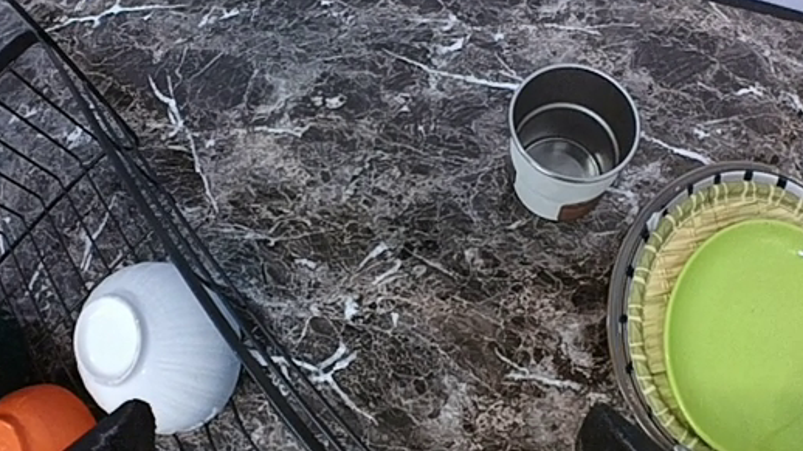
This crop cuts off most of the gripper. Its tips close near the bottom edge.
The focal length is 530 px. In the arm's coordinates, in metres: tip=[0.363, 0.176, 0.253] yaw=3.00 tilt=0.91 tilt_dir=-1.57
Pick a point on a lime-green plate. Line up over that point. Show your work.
Lime-green plate: at (768, 332)
Spot straight below the gripper: (438, 419)
Gap right in the image ≈ 0.208 m
Gap up in the image ≈ 0.027 m
Image right, in the arm's axes = (cos(yaw), sin(yaw)) = (cos(3.00), sin(3.00)) = (-0.990, 0.141)
Image up, in the arm's axes = (-sin(yaw), cos(yaw)) = (-0.141, -0.990)
Move = gap right · image right + gap up · image up = 0.208 · (-0.990, 0.141) + 0.027 · (-0.141, -0.990) = (-0.210, 0.003) m
Target = tip + move = (0.363, 0.176) + (-0.210, 0.003) = (0.153, 0.179) m
Length of the move = √((-0.210)² + 0.003²) = 0.210 m
Lined up before the move (within 0.02 m)? 0.210 ≥ 0.02, so no
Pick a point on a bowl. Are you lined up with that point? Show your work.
Bowl: at (148, 343)
Spot straight below the gripper: (438, 419)
Gap right in the image ≈ -0.155 m
Gap up in the image ≈ 0.038 m
Image right, in the arm's axes = (cos(yaw), sin(yaw)) = (cos(3.00), sin(3.00)) = (-0.990, 0.141)
Image up, in the arm's axes = (-sin(yaw), cos(yaw)) = (-0.141, -0.990)
Move = gap right · image right + gap up · image up = -0.155 · (-0.990, 0.141) + 0.038 · (-0.141, -0.990) = (0.148, -0.059) m
Target = tip + move = (0.363, 0.176) + (0.148, -0.059) = (0.511, 0.117) m
Length of the move = √(0.148² + (-0.059)²) = 0.159 m
Lined up (within 0.02 m)? 0.159 ≥ 0.02, so no
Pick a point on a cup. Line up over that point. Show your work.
Cup: at (36, 420)
Spot straight below the gripper: (438, 419)
Gap right in the image ≈ -0.263 m
Gap up in the image ≈ -0.021 m
Image right, in the arm's axes = (cos(yaw), sin(yaw)) = (cos(3.00), sin(3.00)) = (-0.990, 0.141)
Image up, in the arm's axes = (-sin(yaw), cos(yaw)) = (-0.141, -0.990)
Move = gap right · image right + gap up · image up = -0.263 · (-0.990, 0.141) + (-0.021) · (-0.141, -0.990) = (0.263, -0.016) m
Target = tip + move = (0.363, 0.176) + (0.263, -0.016) = (0.626, 0.160) m
Length of the move = √(0.263² + (-0.016)²) = 0.263 m
Lined up before the move (within 0.02 m)? 0.263 ≥ 0.02, so no
